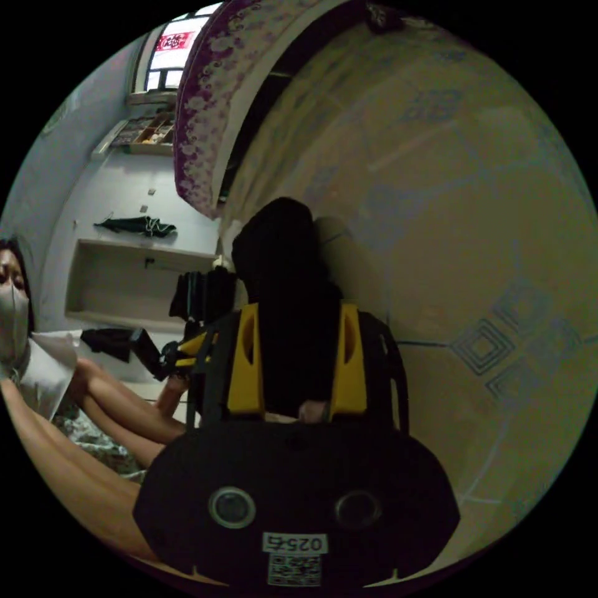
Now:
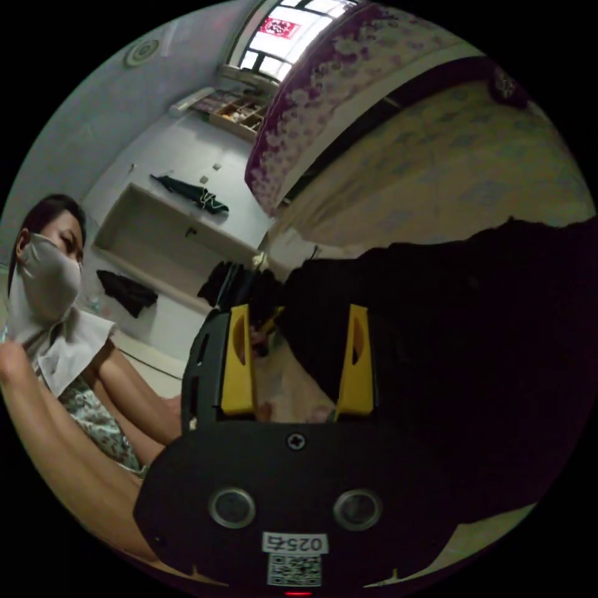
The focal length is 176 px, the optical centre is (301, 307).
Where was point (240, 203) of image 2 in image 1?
[185, 217]
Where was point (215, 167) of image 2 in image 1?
[150, 193]
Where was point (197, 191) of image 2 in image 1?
[141, 221]
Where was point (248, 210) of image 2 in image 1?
[195, 221]
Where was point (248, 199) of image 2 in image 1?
[189, 211]
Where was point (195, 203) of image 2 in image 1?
[143, 233]
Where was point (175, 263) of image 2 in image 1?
[144, 296]
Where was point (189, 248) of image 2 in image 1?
[151, 277]
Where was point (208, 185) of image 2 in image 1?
[149, 212]
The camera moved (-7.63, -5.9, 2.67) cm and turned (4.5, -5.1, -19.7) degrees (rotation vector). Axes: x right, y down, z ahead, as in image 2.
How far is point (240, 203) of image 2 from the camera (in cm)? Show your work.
In image 1: (185, 217)
Lens distortion: too large to triangulate
Estimated depth ≈ 162.4 cm
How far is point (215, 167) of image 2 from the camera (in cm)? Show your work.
In image 1: (150, 193)
Lens distortion: too large to triangulate
Estimated depth ≈ 144.2 cm
